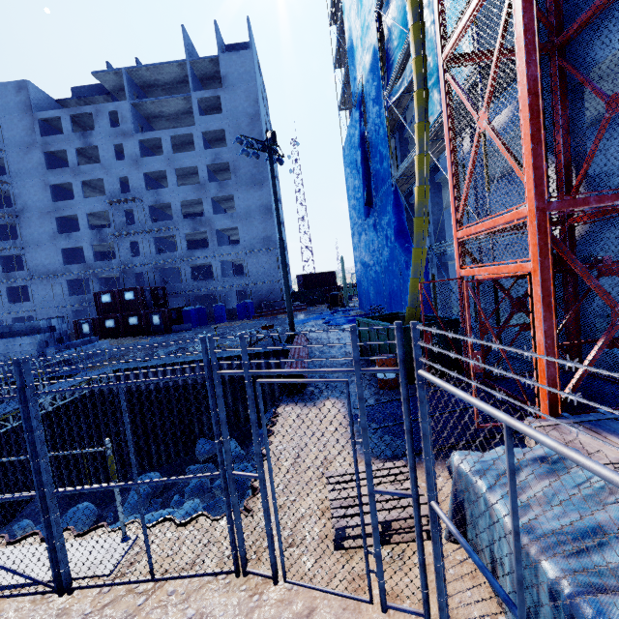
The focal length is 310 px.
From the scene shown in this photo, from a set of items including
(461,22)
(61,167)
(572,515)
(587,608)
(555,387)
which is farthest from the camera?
(61,167)

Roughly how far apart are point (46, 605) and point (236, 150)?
139ft

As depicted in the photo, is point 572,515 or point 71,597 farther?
point 71,597

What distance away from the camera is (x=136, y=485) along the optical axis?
338cm

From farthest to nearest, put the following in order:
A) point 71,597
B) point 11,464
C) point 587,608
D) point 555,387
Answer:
point 11,464 → point 555,387 → point 71,597 → point 587,608

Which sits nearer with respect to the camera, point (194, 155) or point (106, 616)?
point (106, 616)

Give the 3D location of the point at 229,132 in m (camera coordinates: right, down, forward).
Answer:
(-9.90, -21.90, 38.41)

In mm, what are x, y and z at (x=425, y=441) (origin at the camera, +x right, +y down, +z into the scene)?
(953, 1089, 2553)

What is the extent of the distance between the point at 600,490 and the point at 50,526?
562 cm

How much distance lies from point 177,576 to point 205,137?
47104 mm

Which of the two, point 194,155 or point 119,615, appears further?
point 194,155

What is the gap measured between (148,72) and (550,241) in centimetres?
5070

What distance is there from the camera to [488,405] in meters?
1.72

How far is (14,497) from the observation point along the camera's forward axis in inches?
134

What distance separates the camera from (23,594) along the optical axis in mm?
3459

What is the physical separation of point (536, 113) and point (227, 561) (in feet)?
24.6

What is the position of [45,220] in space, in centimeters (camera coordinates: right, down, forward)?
(-3350, -1137, 3934)

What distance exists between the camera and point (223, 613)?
308cm

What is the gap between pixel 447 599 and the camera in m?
2.68

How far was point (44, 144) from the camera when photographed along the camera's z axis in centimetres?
3862

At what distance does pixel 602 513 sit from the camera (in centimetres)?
256

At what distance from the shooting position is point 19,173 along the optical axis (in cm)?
3891

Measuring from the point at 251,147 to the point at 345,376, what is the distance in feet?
41.6
